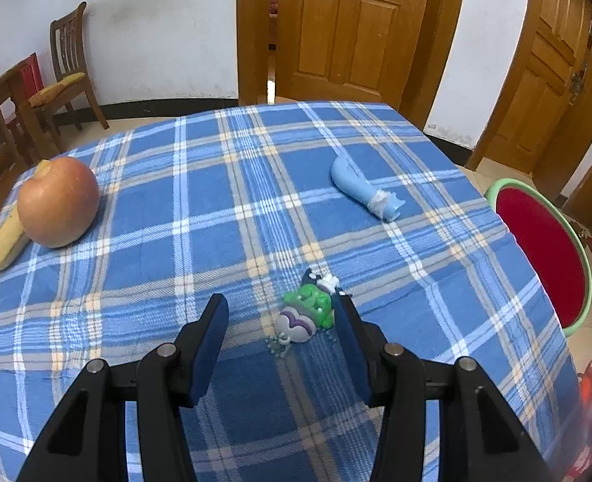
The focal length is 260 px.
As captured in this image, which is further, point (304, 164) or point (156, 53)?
point (156, 53)

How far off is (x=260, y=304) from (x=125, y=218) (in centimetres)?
12.5

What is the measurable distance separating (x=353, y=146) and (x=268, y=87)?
150.0 cm

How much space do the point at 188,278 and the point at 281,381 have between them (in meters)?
0.08

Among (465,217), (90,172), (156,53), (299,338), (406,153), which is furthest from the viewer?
(156,53)

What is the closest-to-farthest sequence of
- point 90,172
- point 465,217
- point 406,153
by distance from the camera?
point 90,172
point 465,217
point 406,153

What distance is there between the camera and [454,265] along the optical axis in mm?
168

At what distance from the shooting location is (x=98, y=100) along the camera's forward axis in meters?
1.15

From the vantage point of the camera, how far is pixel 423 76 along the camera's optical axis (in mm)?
925

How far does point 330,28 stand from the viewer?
1.03 m

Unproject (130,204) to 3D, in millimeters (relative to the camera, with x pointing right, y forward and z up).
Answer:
(-133, 175, 29)

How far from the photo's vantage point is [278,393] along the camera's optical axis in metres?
0.11

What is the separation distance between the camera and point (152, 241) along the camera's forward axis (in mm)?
158

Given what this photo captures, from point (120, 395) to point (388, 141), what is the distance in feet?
1.01

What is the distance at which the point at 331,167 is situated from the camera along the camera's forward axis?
20.3 centimetres

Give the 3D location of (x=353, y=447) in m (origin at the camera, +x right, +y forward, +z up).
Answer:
(0.031, 0.098, -0.105)

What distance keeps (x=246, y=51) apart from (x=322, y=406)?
1299mm

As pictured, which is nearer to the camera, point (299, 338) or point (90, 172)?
point (299, 338)

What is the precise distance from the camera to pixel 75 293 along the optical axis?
12.5cm

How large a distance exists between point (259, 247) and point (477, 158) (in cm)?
154.3

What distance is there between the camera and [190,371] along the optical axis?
0.07 meters

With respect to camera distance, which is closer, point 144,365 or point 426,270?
point 144,365

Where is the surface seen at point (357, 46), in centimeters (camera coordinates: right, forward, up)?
(34.3, 106.6, 103.5)
